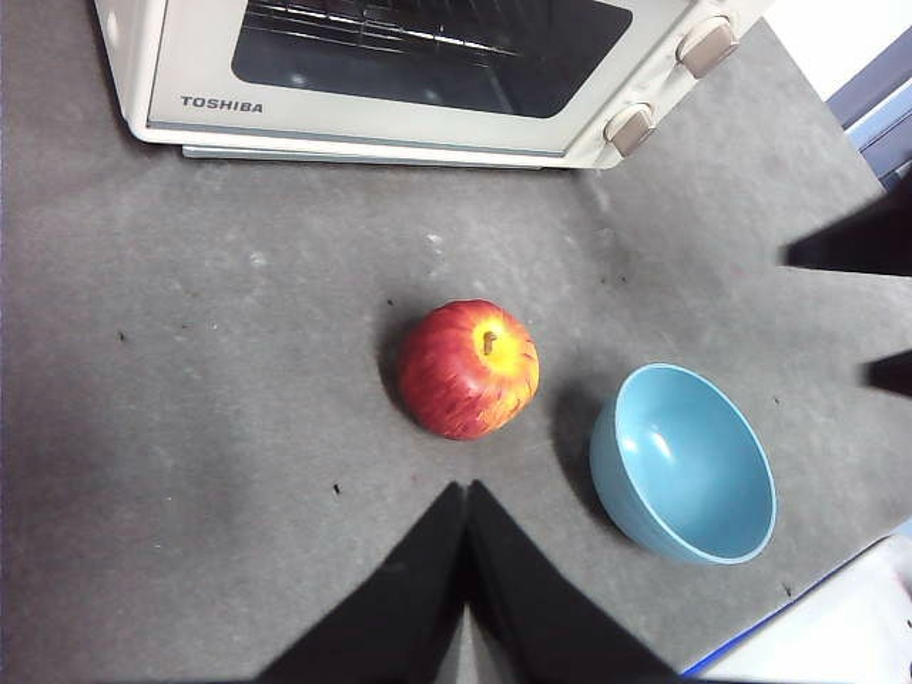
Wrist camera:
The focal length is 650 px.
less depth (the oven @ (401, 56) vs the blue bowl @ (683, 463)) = oven
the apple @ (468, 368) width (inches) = 3
